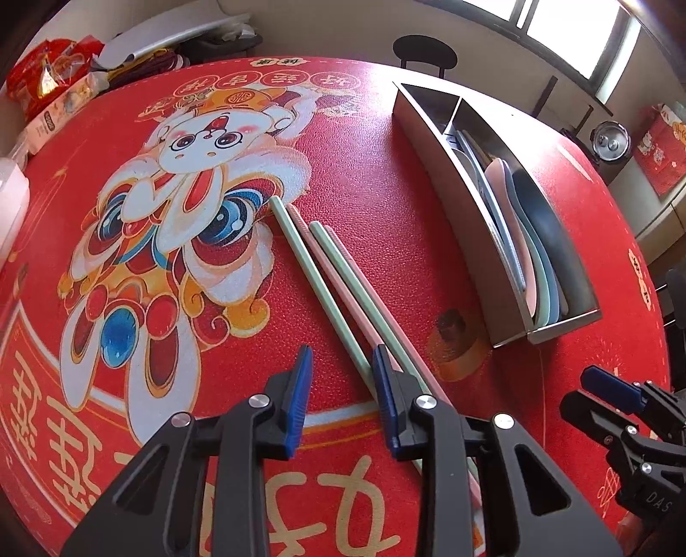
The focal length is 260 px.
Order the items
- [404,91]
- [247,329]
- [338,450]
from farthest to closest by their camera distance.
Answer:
[404,91], [247,329], [338,450]

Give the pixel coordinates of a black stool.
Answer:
(424, 49)

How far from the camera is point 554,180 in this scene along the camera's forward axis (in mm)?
259

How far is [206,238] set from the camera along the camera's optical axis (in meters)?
0.155

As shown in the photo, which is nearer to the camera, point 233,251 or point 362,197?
point 233,251

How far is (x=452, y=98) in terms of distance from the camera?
0.777ft

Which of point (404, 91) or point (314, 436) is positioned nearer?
point (314, 436)

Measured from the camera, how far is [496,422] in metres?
0.062

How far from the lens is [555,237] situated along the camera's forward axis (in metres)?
0.155

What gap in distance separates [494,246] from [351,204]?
100mm

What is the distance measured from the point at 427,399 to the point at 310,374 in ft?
0.171

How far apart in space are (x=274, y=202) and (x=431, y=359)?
0.462 feet

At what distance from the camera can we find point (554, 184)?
0.252 m

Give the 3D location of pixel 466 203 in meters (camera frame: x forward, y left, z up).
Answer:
(0.154, -0.083, 0.054)

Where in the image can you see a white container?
(10, 205)

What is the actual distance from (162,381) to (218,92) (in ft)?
1.152

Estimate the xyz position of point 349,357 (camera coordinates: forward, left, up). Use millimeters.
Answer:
(133, -4, -37)

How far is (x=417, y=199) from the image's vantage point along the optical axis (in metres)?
0.191

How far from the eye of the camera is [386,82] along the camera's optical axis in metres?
0.308
